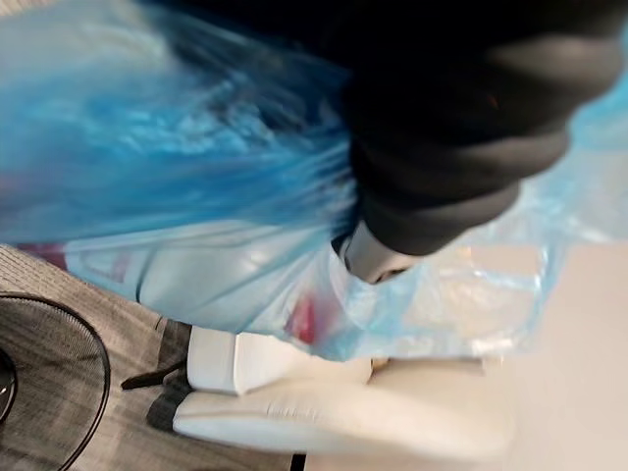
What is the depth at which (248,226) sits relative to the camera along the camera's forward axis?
0.118m

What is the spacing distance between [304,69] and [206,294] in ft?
0.362

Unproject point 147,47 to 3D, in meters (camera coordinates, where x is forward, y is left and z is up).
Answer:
(0.070, 0.041, 0.046)

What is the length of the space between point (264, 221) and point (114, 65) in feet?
0.206

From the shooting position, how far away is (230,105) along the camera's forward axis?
0.080 metres

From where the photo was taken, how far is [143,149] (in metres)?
0.093

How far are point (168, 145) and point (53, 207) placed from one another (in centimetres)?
5.8

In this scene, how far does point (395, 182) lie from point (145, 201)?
0.258ft

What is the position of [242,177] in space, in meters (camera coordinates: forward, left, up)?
(0.097, 0.026, 0.022)

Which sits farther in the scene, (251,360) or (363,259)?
(251,360)

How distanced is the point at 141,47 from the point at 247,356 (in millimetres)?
526

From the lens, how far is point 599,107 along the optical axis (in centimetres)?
13.1

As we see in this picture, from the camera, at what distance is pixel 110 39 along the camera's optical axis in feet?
0.248

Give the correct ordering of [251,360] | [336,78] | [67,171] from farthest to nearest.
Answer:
1. [251,360]
2. [67,171]
3. [336,78]

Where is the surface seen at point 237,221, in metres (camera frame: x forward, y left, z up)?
(0.114, 0.033, 0.009)

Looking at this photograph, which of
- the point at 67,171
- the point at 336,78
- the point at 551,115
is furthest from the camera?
the point at 67,171

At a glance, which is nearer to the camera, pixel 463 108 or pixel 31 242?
pixel 463 108

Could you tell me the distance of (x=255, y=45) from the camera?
69 millimetres

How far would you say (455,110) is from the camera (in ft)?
0.154

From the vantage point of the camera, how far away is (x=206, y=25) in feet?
0.225

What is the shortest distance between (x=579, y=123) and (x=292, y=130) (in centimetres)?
14.0

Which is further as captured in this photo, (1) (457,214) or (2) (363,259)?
(2) (363,259)

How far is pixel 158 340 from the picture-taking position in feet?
2.650
